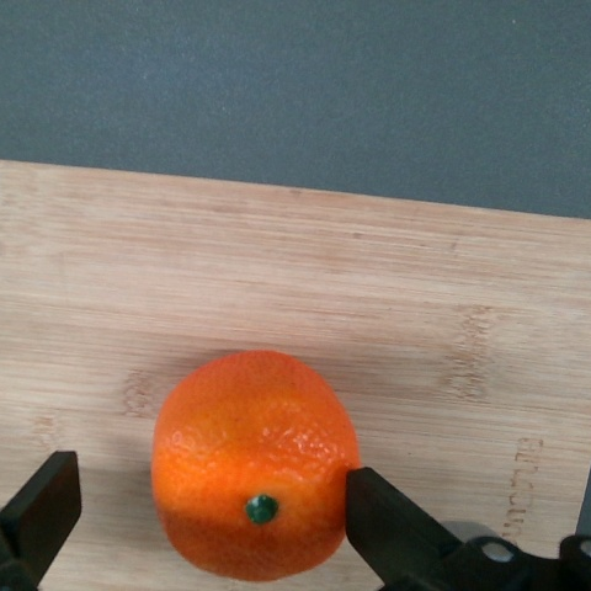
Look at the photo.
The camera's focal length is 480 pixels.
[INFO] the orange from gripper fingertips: 4.2 cm
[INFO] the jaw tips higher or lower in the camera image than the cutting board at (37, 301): lower
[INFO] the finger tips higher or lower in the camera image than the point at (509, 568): higher
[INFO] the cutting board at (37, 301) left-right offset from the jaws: 6.9 cm to the left
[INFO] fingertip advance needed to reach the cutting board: 1.8 cm
